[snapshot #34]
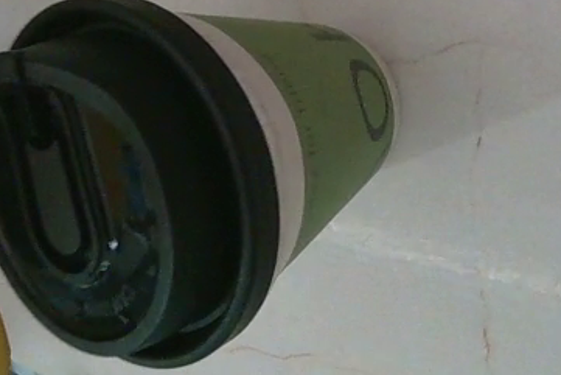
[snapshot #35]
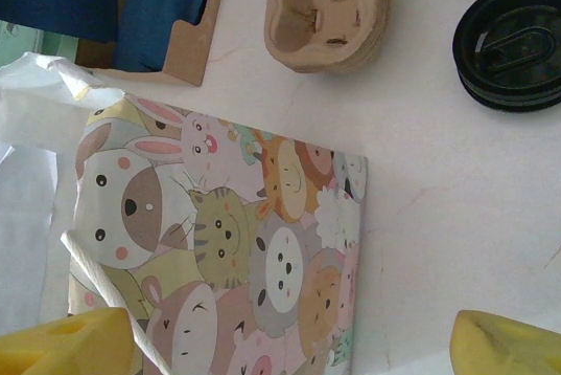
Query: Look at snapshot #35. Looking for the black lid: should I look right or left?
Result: Right
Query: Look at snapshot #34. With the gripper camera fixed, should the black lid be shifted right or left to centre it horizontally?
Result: Right
